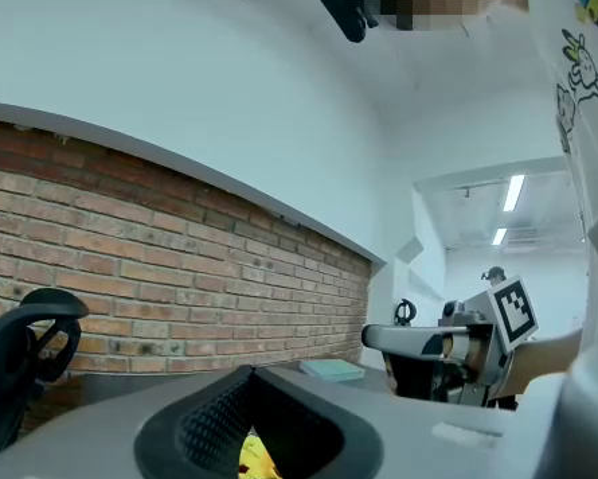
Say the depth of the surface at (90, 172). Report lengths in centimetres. about 39.0 cm
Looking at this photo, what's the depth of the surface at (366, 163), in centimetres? about 143.8 cm
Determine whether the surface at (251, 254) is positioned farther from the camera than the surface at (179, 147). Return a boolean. true
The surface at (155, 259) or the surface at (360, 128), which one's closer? the surface at (155, 259)
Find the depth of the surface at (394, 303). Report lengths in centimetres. about 144.3 cm
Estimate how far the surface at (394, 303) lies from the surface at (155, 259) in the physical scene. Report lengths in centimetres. about 153.5 cm
